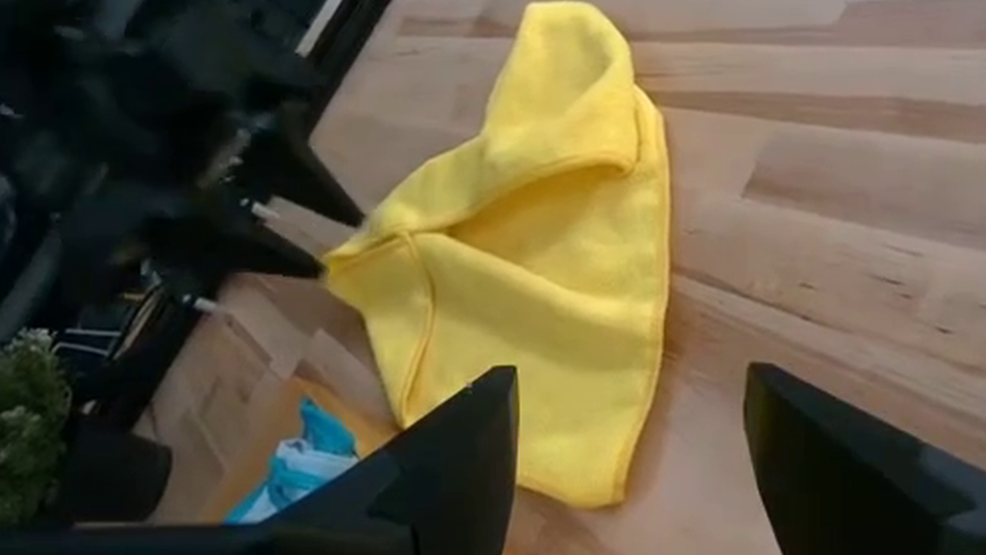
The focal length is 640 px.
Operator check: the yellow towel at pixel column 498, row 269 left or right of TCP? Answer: Left, as far as I can tell.
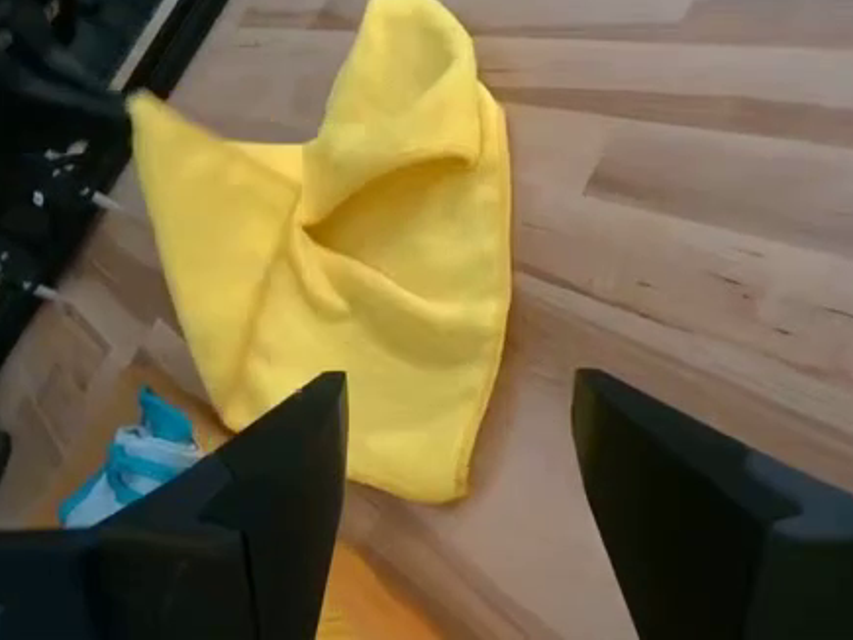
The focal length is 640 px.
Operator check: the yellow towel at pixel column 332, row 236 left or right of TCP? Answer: Left, as far as I can tell.
